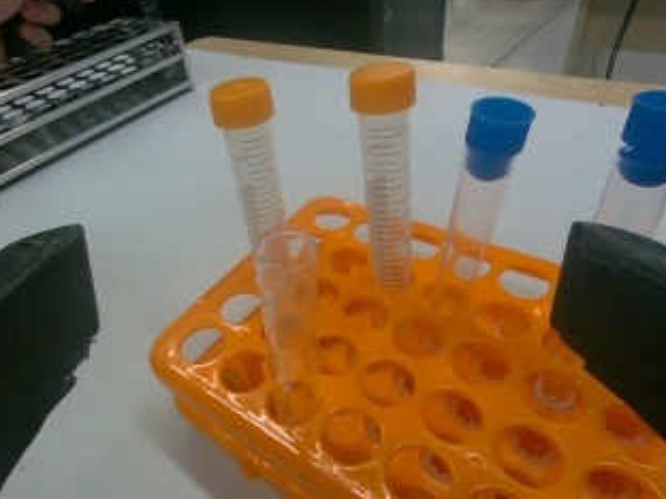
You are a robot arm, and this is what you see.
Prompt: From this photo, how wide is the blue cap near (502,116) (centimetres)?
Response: 1.5

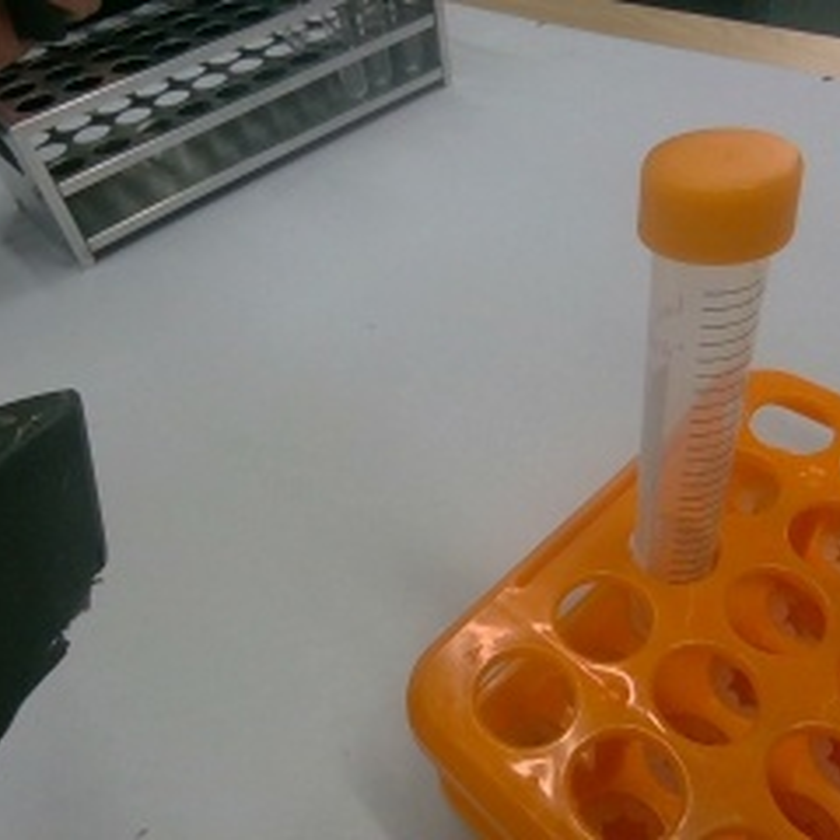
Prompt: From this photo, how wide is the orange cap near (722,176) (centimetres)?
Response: 2.0

